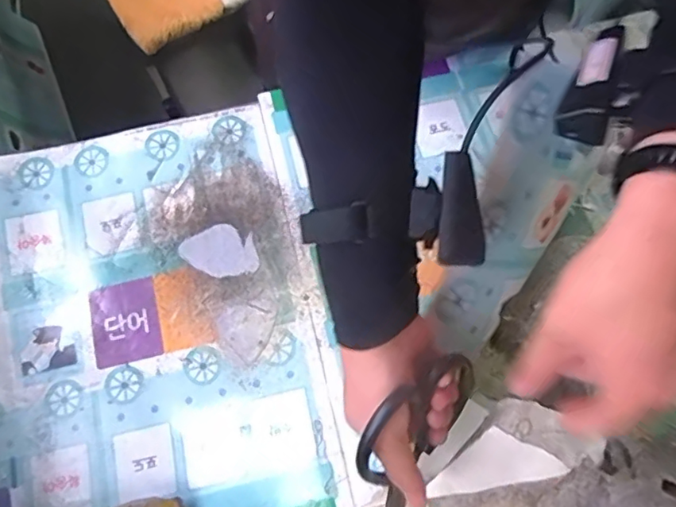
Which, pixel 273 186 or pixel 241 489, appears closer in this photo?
pixel 241 489

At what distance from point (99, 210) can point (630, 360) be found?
50.5cm

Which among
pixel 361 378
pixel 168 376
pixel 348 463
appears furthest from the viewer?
pixel 168 376

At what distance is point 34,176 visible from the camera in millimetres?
574

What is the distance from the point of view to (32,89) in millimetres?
1110

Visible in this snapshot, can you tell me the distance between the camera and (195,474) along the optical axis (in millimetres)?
507

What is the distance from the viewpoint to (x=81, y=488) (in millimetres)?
507

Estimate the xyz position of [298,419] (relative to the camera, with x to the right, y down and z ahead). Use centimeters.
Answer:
(-3.8, 15.4, 51.4)

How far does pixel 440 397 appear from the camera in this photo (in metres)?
0.375

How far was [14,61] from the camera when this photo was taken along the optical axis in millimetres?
1069

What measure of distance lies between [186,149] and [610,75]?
42.0 centimetres

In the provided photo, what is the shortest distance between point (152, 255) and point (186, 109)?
76.1cm

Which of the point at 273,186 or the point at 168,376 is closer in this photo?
the point at 168,376

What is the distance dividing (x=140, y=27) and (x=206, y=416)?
0.697 meters

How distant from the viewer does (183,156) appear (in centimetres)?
59.7

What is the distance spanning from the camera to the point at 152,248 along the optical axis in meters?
0.573

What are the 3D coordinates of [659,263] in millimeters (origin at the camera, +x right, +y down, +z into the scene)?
(150, 5, 275)

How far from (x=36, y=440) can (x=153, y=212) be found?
0.836 feet

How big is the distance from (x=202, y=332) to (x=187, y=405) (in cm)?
7.3

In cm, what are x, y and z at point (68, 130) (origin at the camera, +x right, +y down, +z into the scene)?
(-59.5, -27.0, 117.6)

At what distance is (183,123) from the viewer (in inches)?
23.95

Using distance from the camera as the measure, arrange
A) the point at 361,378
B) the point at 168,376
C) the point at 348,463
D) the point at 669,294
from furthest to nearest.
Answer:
the point at 168,376 > the point at 348,463 > the point at 361,378 > the point at 669,294
